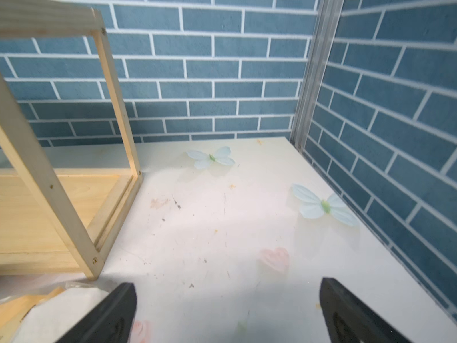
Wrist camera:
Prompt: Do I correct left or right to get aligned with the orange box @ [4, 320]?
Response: left

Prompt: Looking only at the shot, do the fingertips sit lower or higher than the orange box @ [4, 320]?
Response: higher

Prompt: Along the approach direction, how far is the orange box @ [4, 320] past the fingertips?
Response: ~22 millimeters

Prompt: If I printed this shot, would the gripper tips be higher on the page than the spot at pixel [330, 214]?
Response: no

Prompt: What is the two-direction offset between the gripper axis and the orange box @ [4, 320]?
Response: 167 millimeters left, then 68 millimeters down

